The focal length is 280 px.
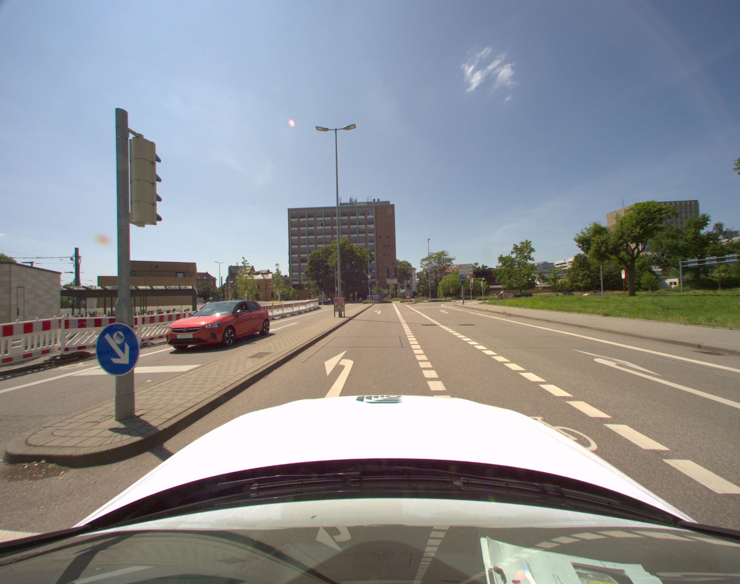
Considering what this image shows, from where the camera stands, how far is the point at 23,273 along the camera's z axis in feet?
31.2

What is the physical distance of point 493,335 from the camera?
10344 millimetres

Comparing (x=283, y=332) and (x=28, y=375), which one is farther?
(x=283, y=332)

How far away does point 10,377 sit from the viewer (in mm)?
6187

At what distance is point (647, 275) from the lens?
203ft

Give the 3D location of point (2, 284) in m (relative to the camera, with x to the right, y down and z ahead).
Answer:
(-11.93, -0.19, 8.86)

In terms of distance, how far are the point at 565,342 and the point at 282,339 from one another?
29.2 feet

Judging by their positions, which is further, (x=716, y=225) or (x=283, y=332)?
(x=716, y=225)

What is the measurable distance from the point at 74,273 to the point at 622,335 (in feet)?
138

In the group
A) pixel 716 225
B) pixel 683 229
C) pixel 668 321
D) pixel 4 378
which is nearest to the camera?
pixel 4 378

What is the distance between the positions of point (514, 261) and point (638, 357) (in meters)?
77.0

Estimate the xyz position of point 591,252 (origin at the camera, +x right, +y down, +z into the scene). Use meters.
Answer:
(26.67, -4.64, 34.15)

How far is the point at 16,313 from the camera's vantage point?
29.9 ft

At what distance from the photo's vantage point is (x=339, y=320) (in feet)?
50.4

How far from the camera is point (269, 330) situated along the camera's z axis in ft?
37.2

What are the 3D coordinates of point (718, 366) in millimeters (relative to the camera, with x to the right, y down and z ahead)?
(7107, 1558, 5738)

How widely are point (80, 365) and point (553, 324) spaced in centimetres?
1766

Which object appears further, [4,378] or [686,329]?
[686,329]

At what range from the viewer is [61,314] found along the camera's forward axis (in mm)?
12079

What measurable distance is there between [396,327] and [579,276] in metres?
69.4

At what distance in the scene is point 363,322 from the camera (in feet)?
52.0

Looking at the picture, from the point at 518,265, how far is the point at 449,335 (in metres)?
77.2

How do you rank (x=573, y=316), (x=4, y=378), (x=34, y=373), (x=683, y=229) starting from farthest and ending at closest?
1. (x=683, y=229)
2. (x=573, y=316)
3. (x=34, y=373)
4. (x=4, y=378)
